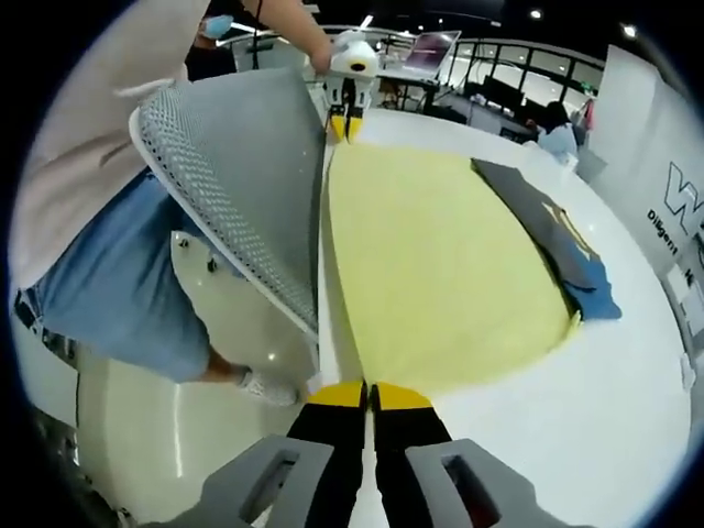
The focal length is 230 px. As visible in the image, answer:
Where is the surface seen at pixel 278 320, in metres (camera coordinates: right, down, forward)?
(-0.434, 0.226, 1.108)

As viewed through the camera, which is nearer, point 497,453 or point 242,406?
point 497,453

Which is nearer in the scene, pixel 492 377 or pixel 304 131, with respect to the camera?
pixel 492 377

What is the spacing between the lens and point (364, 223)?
21.6cm

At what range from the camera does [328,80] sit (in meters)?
0.28

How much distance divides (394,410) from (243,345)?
1.14 m

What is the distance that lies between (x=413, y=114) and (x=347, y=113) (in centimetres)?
38.8

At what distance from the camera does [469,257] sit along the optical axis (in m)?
0.20

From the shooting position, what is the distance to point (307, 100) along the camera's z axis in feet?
1.11

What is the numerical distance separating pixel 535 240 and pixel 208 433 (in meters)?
1.31

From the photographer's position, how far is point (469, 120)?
6.439 ft

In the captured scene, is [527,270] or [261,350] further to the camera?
[261,350]

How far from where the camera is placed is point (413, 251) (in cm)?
20.0

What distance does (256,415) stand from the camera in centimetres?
81.8

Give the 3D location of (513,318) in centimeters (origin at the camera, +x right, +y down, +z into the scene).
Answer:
(12.5, 3.6, 16.7)

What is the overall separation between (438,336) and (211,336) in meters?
1.22

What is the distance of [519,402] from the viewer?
0.403 ft

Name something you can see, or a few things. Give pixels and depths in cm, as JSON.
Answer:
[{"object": "template sheet", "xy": [446, 259], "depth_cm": 19.9}, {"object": "dark garment", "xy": [556, 237], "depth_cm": 25.1}]
